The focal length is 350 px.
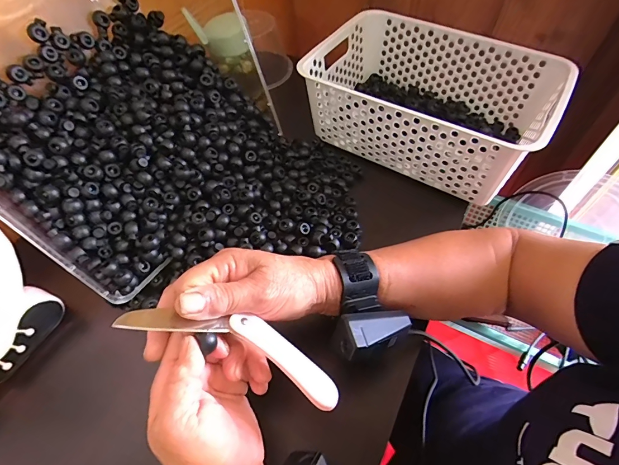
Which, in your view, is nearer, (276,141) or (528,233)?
(528,233)

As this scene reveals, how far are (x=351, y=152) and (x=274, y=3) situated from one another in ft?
1.80

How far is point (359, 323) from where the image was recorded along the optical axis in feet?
0.90

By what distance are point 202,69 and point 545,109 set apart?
44.3 centimetres

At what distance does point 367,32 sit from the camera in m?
0.55

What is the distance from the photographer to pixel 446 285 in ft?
1.03

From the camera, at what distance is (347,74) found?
1.835 ft

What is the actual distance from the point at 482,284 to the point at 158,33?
1.543 ft

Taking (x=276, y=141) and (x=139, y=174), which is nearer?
(x=139, y=174)

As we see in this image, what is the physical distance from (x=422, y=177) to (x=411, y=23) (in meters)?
0.25

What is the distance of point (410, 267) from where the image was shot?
12.50 inches

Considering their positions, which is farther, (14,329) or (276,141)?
(276,141)

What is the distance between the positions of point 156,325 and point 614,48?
2.253 ft

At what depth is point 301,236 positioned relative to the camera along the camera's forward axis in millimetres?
419

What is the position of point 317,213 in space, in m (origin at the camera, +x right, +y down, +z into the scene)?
(0.011, -0.023, 0.428)

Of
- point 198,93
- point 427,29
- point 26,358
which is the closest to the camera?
point 26,358

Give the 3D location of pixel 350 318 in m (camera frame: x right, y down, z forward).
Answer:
(0.033, 0.068, 0.273)

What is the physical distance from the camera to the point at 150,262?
0.39 meters

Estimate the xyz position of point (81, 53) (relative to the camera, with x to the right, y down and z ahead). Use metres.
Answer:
(-0.256, -0.200, 0.403)

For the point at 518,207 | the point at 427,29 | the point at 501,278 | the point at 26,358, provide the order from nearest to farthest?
the point at 501,278 → the point at 26,358 → the point at 427,29 → the point at 518,207

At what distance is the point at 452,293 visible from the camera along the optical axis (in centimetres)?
31.6

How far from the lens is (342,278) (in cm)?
29.3

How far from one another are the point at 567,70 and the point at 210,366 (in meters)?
0.52
